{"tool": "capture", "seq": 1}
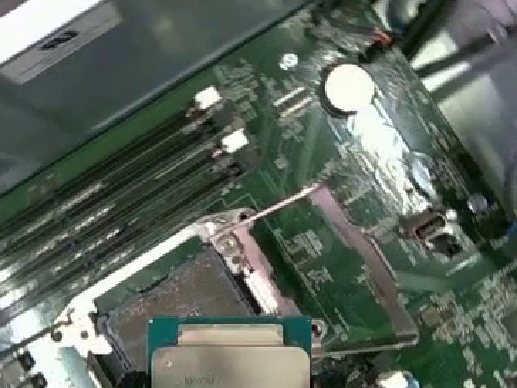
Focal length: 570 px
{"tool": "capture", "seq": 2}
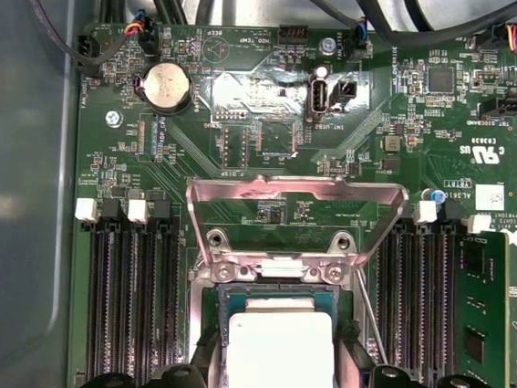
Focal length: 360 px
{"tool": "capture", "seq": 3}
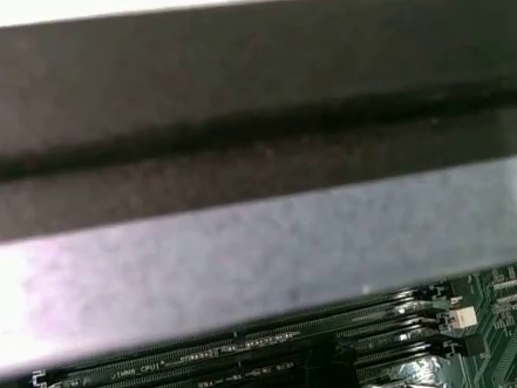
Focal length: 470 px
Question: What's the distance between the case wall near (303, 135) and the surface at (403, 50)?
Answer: Estimated: 0.8 cm.

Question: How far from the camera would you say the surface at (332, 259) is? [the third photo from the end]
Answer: Roughly 24.6 cm from the viewpoint.

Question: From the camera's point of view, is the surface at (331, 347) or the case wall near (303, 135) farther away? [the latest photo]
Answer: It's the surface at (331, 347).

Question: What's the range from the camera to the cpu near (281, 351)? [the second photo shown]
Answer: Depth: 14.2 cm.

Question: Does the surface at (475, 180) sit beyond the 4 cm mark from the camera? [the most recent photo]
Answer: no

